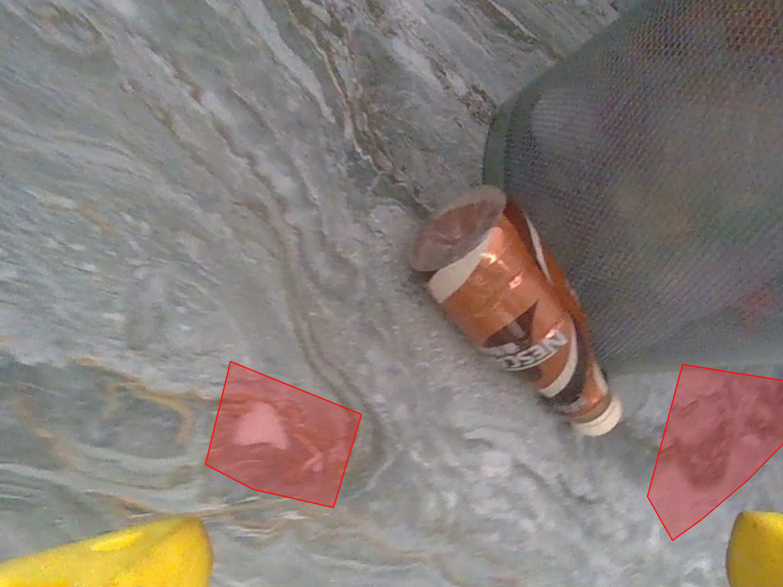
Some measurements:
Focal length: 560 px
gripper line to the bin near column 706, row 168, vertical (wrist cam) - Up 0.034 m.
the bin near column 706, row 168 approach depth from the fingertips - 0.187 m.
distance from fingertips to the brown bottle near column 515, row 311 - 0.169 m.
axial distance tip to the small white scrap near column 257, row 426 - 0.111 m.
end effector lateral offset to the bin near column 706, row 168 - Right 0.107 m.
